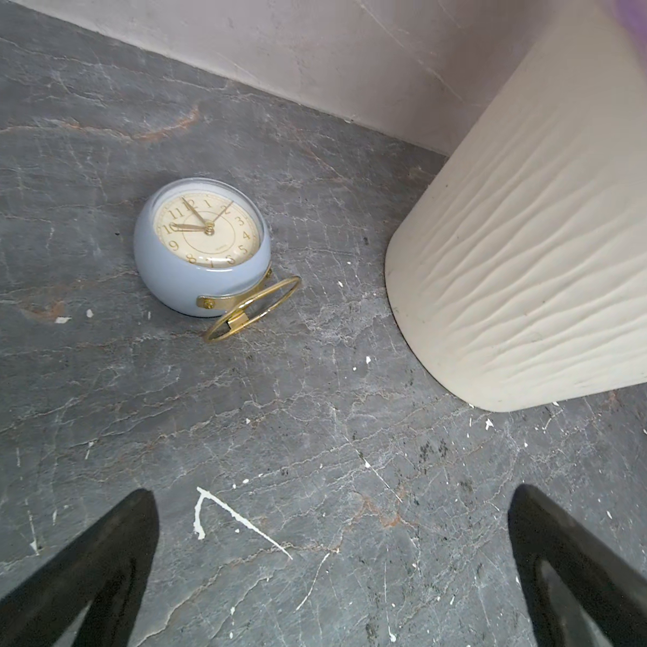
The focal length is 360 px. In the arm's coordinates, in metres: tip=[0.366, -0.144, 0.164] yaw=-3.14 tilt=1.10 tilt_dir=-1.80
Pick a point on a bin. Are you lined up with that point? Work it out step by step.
Bin: pixel (603, 252)
Spot straight below the gripper: (223, 541)
Gap right in the image ≈ 0.147 m
Gap up in the image ≈ 0.119 m
Image right, in the arm's axes = (cos(yaw), sin(yaw)) = (cos(-3.14), sin(-3.14)) = (-1.000, -0.002)
Image up, in the arm's axes = (-sin(yaw), cos(yaw)) = (0.002, -1.000)
Move = gap right · image right + gap up · image up = 0.147 · (-1.000, -0.002) + 0.119 · (0.002, -1.000) = (-0.147, -0.119) m
Target = tip + move = (0.366, -0.144) + (-0.147, -0.119) = (0.219, -0.263) m
Length of the move = √((-0.147)² + (-0.119)²) = 0.189 m
Lined up (within 0.02 m)? 0.189 ≥ 0.02, so no
